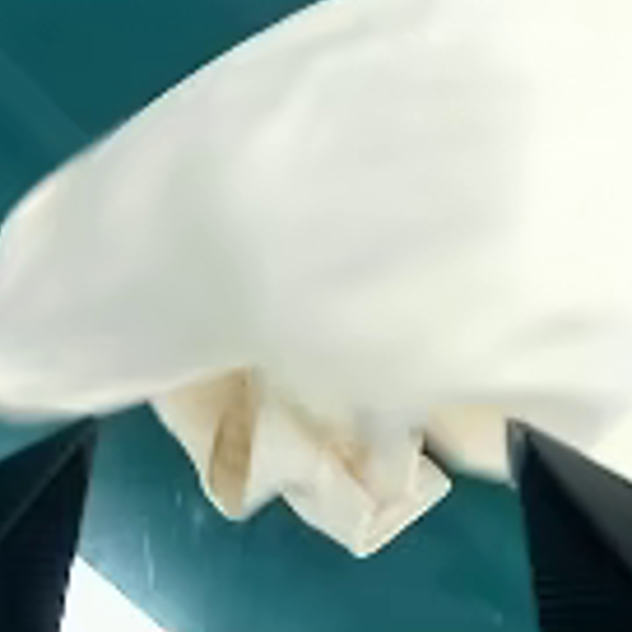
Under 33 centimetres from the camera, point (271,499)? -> no
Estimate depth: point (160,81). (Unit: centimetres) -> 44.2 centimetres
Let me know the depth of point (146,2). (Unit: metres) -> 0.446 metres
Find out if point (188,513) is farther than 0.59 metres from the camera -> no
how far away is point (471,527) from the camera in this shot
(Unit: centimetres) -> 42.4 centimetres
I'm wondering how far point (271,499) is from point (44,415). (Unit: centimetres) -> 8.9 centimetres
